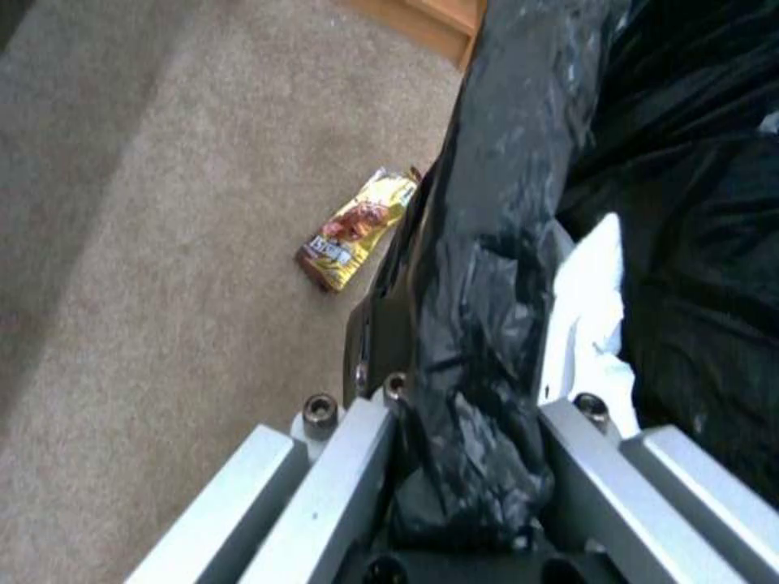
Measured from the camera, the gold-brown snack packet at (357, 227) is 558 mm away.
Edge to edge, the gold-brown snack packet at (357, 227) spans 68 mm.
